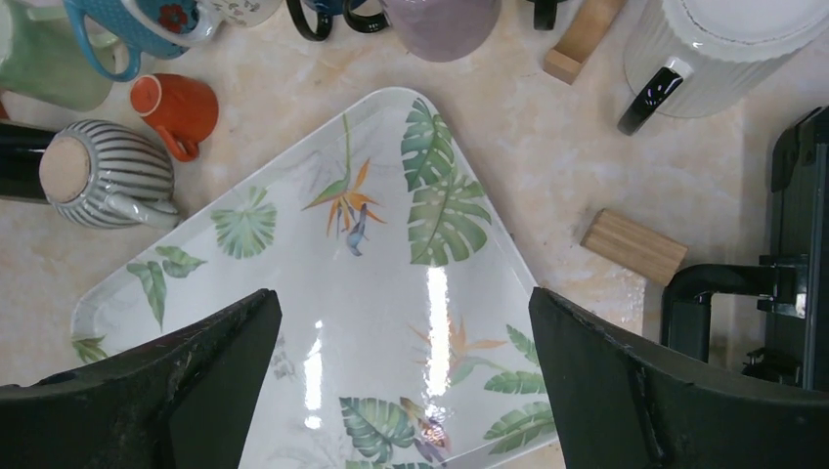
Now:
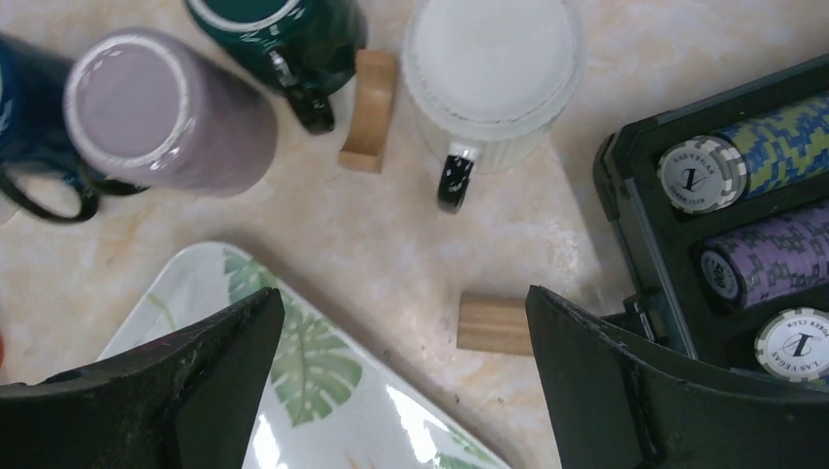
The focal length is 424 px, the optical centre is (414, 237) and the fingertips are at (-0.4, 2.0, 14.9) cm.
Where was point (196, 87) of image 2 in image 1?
out of view
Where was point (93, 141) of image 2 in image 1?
out of view
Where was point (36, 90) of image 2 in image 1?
out of view
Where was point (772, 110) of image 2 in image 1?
out of view
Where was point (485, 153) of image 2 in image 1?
[694, 78]
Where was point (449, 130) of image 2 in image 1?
[681, 38]
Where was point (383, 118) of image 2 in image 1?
[596, 35]
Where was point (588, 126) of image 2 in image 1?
[787, 106]
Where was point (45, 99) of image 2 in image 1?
out of view
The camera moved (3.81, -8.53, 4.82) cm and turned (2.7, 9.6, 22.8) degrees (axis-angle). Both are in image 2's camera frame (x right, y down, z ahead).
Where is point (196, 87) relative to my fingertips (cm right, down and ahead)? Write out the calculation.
In image 1: out of view, so can't triangulate
Depth by eye ≈ 22.1 cm
Right of the camera ≈ -11.5 cm
Down from the camera ≈ -7.9 cm
Offset = (right, down, depth) - fingertips = (-11.5, -7.9, 22.1) - (-0.4, 2.0, 14.9) = (-11.1, -9.9, 7.2) cm
Between the fingers? no
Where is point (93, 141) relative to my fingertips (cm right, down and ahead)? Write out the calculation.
In image 1: out of view, so can't triangulate
Depth by eye ≈ 22.5 cm
Right of the camera ≈ -17.3 cm
Down from the camera ≈ -5.2 cm
Offset = (right, down, depth) - fingertips = (-17.3, -5.2, 22.5) - (-0.4, 2.0, 14.9) = (-16.9, -7.2, 7.6) cm
Between the fingers? no
